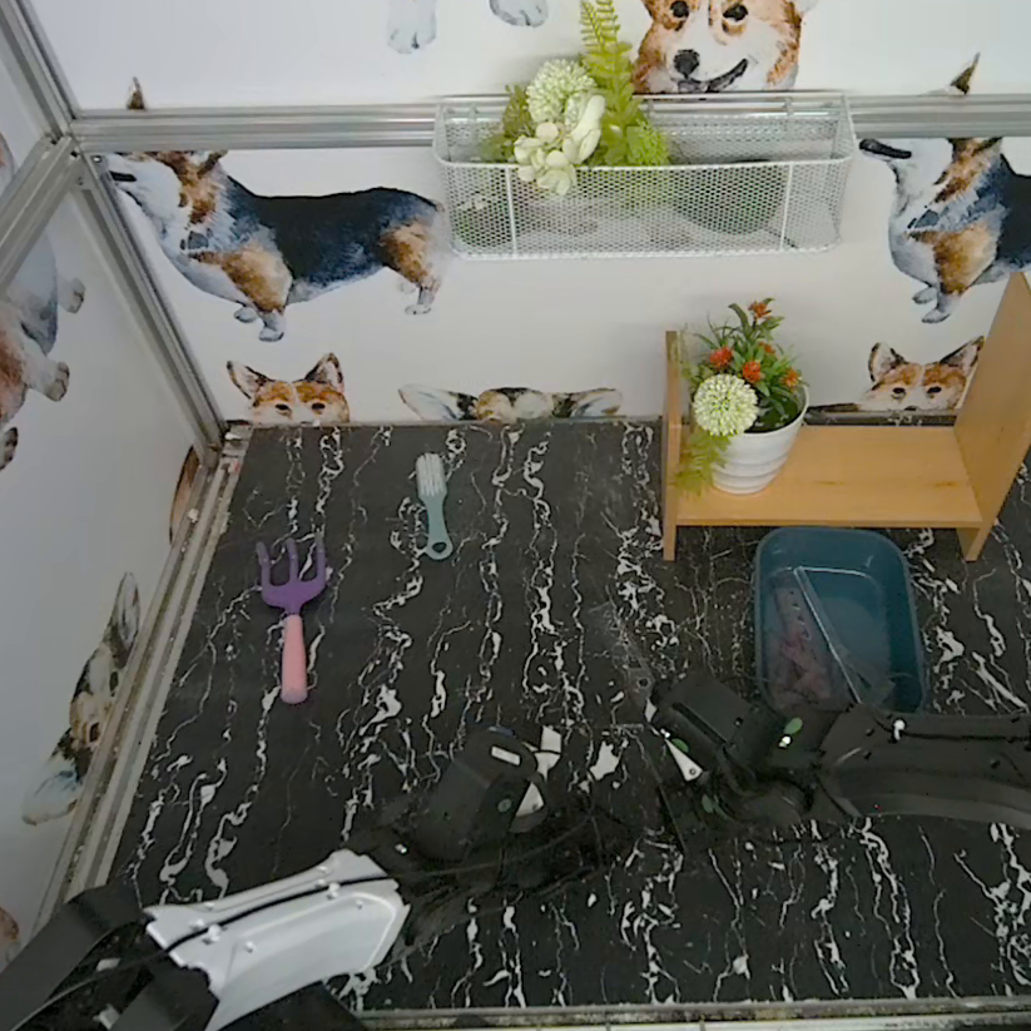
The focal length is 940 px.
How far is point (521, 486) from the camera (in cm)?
117.6
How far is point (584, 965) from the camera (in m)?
0.821
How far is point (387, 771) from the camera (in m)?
0.936
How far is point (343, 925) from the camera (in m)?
0.569
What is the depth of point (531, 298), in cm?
112.4
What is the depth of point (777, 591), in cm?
106.2
